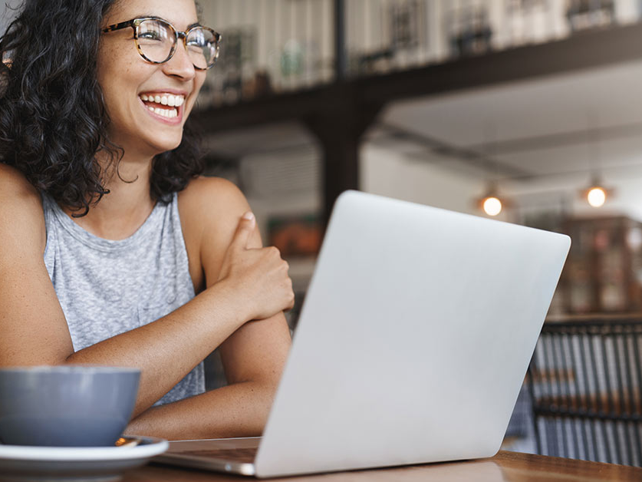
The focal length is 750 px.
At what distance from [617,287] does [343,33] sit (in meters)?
4.03

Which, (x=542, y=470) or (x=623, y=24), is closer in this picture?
(x=542, y=470)

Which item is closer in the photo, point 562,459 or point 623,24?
point 562,459

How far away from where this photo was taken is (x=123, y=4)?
1041 millimetres

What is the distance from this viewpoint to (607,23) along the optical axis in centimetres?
537

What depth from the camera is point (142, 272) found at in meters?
1.12

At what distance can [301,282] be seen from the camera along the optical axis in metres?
7.45

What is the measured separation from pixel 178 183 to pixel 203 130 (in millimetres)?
215

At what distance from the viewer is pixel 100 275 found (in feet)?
3.55

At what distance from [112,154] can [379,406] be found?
66cm

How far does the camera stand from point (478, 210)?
741 centimetres

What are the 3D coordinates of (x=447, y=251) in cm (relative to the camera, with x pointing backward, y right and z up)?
(-55, 9, -1)

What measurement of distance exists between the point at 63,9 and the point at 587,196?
19.1 feet

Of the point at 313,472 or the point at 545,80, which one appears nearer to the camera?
the point at 313,472

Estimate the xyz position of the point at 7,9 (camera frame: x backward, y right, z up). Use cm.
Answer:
(-120, -51, 37)

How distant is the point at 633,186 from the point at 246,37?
449cm

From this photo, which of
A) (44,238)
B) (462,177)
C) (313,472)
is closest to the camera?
(313,472)

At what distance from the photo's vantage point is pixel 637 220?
8.17 m

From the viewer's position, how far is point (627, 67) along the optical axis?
5279mm

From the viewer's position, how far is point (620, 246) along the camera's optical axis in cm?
795

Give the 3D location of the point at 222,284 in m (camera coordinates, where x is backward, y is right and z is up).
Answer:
(-0.88, -0.12, -0.05)

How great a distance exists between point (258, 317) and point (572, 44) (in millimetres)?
4815

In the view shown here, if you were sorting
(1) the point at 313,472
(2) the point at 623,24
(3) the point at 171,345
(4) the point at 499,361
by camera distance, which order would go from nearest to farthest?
(1) the point at 313,472 → (4) the point at 499,361 → (3) the point at 171,345 → (2) the point at 623,24
